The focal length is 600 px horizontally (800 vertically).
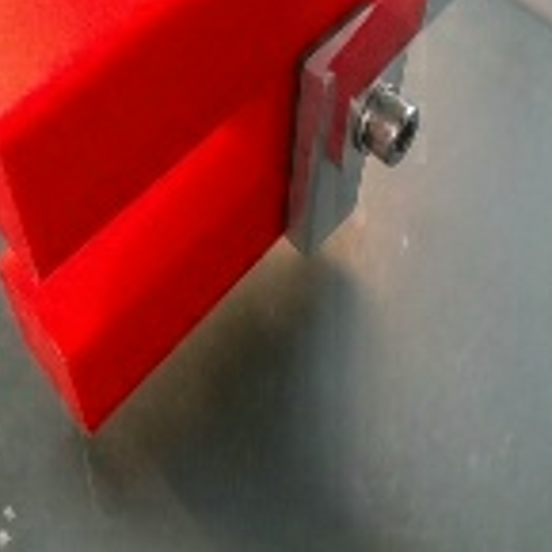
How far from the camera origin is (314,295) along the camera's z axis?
16.9 cm

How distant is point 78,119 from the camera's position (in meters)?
0.081

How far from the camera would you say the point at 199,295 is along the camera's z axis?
127 mm

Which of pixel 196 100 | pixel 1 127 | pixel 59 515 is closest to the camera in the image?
pixel 1 127

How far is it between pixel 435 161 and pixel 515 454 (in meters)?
0.077

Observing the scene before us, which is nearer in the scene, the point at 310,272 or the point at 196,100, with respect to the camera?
the point at 196,100

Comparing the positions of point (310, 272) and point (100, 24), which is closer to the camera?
point (100, 24)

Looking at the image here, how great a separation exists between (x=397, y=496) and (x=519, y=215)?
0.083m

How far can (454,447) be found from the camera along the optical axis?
150mm

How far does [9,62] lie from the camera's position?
0.254 ft

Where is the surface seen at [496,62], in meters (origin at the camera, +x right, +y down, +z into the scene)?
(0.080, -0.058, 0.223)

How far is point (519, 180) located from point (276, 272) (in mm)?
83

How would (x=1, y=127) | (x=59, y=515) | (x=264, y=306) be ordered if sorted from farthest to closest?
(x=264, y=306), (x=59, y=515), (x=1, y=127)

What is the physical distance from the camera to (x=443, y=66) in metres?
0.221

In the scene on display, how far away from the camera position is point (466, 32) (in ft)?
0.759

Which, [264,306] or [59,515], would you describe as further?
[264,306]

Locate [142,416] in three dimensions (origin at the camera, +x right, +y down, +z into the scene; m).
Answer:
(-0.034, 0.027, 0.149)

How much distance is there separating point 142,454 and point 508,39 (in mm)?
178

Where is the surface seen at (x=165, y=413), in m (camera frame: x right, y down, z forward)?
(-0.028, 0.026, 0.150)

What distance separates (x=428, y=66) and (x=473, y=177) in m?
0.043

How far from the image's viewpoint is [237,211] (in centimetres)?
12.5

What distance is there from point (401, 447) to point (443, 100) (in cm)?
10.3

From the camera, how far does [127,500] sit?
13.8cm
